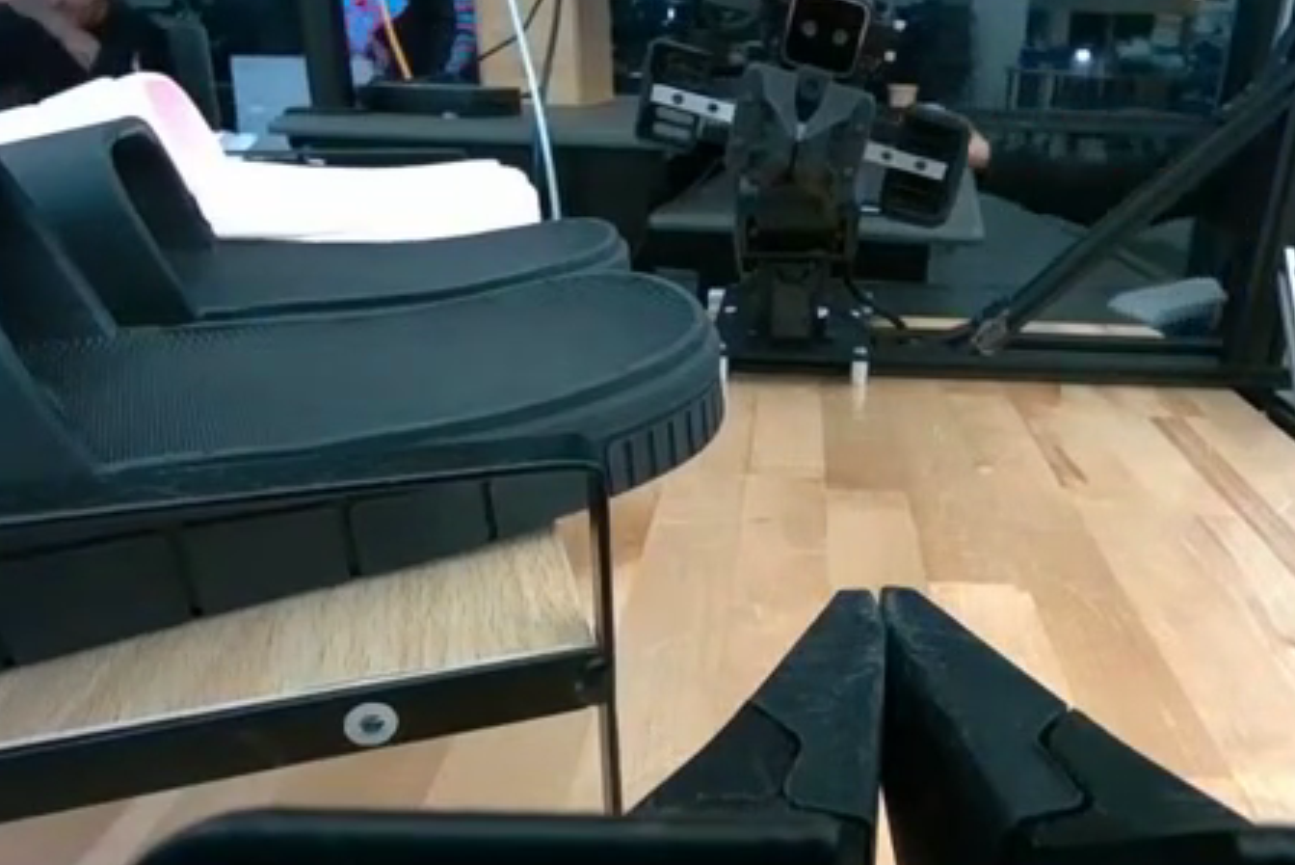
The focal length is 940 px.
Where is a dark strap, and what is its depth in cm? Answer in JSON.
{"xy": [99, 177], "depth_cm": 19.5}
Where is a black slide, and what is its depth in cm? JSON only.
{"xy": [27, 397], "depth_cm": 11.7}
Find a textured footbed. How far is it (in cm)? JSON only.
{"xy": [252, 279], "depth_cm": 23.7}
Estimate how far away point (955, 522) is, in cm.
51.6
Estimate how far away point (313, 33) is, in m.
1.04
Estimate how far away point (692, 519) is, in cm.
51.1
